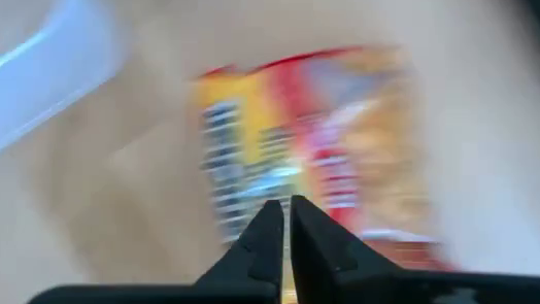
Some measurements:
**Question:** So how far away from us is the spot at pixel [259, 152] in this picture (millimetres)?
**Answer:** around 159 millimetres

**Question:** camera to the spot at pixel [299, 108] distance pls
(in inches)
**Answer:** around 6.4 inches

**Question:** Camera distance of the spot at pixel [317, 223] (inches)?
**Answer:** around 3.5 inches

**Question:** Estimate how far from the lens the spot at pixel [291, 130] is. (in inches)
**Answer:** around 6.3 inches

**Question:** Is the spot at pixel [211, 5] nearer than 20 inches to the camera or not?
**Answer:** yes

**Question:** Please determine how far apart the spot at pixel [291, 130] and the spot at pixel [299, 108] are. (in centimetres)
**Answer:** around 1.1 centimetres

